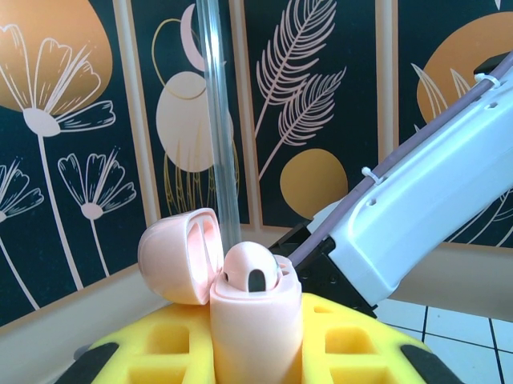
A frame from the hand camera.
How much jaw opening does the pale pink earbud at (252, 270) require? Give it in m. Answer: Roughly 0.013 metres.
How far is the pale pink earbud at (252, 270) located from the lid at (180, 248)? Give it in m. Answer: Roughly 0.016 metres.
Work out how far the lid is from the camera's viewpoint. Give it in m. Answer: Roughly 0.067 metres.
